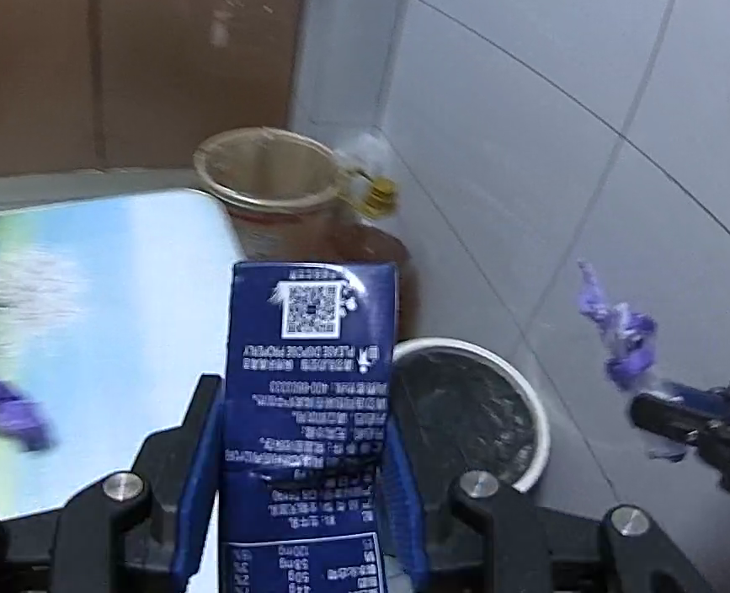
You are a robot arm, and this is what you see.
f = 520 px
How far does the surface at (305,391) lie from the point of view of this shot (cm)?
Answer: around 11.0cm
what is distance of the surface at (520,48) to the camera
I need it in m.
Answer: around 0.609m
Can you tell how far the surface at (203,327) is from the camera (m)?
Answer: around 0.375m
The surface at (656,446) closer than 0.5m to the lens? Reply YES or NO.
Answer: YES
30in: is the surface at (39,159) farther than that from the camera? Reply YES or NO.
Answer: YES
